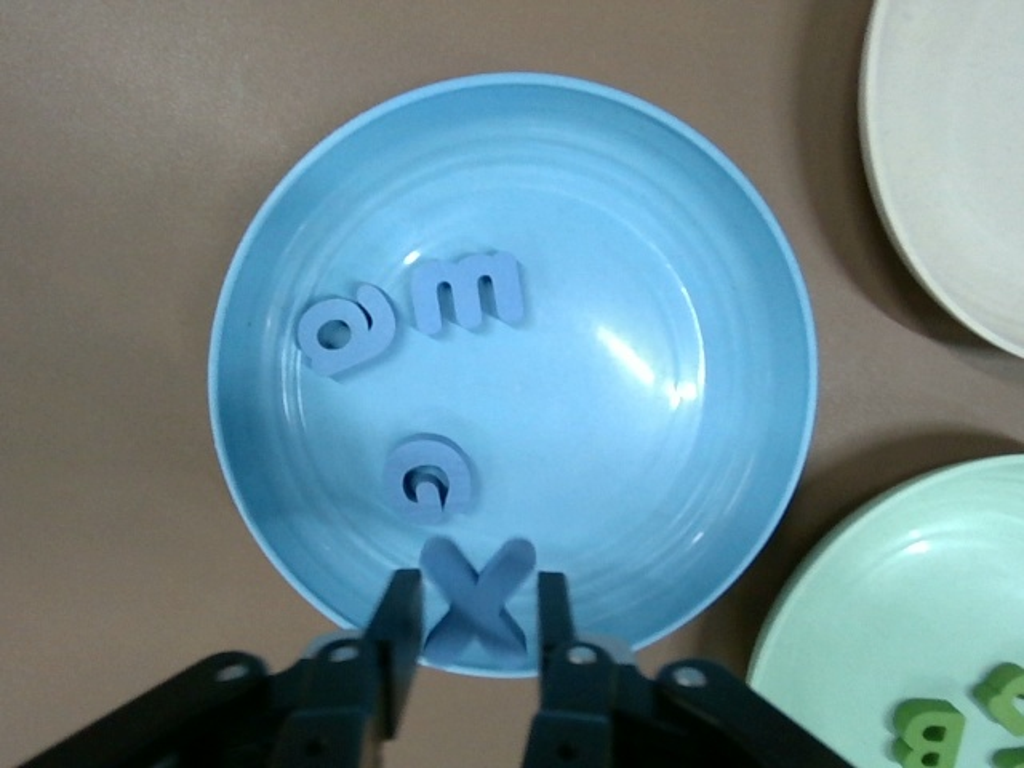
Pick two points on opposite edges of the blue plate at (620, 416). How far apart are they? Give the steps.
Actual size ≈ 19.4 cm
Edge pixels: (216, 446), (805, 297)
Apparent size = sqrt((805 - 216)^2 + (446 - 297)^2) = 608 px
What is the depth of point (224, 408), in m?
0.193
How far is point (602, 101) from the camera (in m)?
0.187
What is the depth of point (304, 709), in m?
0.094
